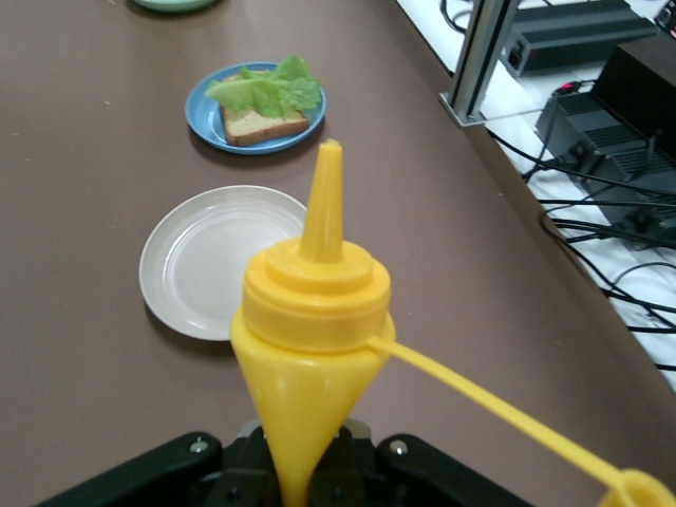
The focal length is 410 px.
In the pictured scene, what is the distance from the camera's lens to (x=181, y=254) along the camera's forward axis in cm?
46.1

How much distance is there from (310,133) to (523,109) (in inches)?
13.65

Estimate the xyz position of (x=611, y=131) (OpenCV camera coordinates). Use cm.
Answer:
(35.4, -16.2, 52.9)

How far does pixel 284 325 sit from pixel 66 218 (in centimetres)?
51.6

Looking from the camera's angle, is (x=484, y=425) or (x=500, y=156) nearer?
(x=484, y=425)

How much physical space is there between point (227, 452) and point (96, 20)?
88.4 cm

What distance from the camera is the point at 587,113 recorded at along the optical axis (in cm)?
54.9

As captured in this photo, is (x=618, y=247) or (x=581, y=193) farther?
(x=581, y=193)

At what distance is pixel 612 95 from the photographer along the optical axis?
0.539 meters

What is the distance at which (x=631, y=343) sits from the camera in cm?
42.4

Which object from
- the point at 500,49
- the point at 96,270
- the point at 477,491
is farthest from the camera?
the point at 500,49

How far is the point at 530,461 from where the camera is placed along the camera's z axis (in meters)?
0.361

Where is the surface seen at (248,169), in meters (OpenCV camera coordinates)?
(-0.122, -0.114, 0.544)

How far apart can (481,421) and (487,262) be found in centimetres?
18.0

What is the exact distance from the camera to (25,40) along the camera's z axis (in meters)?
0.694

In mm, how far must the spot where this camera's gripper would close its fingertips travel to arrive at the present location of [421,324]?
284

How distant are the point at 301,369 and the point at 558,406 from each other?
38.3 centimetres

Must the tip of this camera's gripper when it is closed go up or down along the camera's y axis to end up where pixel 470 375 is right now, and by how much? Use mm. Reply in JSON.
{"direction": "down", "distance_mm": 59}

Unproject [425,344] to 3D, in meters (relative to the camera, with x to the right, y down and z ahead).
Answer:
(0.087, 0.092, 0.418)

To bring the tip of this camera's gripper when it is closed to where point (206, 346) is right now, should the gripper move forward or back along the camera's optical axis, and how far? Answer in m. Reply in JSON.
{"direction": "forward", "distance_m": 0.247}

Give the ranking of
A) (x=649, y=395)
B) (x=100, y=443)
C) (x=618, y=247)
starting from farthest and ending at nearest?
(x=618, y=247) → (x=649, y=395) → (x=100, y=443)

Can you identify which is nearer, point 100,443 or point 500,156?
point 100,443

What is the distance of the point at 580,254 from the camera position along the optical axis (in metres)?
0.482

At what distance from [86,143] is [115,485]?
1.955 ft

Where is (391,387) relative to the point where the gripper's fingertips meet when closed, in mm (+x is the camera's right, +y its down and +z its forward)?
(60, 67, 230)

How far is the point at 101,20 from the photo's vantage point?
2.412 feet

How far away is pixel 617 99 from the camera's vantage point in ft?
1.748
